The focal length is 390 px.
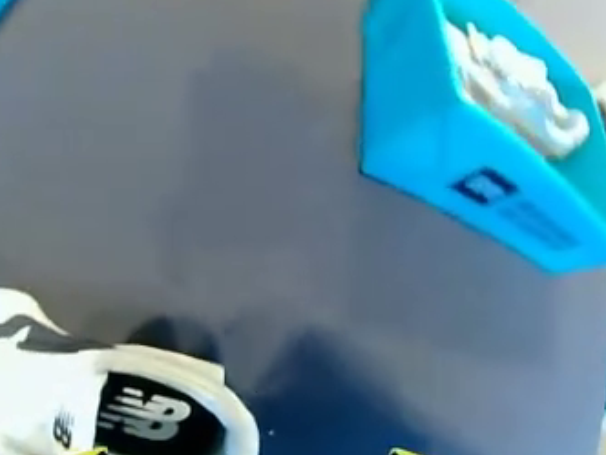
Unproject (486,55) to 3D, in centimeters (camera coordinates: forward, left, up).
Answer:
(41.0, -23.0, 22.5)

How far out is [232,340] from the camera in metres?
0.28

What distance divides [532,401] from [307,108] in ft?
1.49

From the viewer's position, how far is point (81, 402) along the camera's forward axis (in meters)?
0.14

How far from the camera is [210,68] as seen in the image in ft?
1.12

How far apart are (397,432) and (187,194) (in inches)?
11.08

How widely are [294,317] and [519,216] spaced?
0.898 ft

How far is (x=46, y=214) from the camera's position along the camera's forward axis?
0.24 metres

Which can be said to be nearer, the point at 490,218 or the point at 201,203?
the point at 201,203

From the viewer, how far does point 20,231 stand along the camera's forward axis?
23.3 cm

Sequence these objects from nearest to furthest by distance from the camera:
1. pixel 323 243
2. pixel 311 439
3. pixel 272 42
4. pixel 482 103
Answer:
1. pixel 311 439
2. pixel 323 243
3. pixel 272 42
4. pixel 482 103

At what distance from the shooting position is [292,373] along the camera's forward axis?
0.950ft

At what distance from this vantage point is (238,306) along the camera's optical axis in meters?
0.29

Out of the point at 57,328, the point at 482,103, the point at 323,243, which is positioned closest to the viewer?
the point at 57,328

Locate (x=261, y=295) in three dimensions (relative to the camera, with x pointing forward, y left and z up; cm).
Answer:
(29.7, 3.2, -5.3)

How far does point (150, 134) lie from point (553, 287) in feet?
1.85

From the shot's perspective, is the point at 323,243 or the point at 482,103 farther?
the point at 482,103

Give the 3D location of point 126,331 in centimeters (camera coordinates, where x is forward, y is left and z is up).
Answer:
(24.6, 12.5, -7.1)

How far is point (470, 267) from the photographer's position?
0.41 meters

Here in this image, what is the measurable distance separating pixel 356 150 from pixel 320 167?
2.00 inches

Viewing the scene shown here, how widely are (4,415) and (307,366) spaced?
0.744ft

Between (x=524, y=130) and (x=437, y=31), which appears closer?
(x=437, y=31)

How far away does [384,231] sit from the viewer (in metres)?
0.37
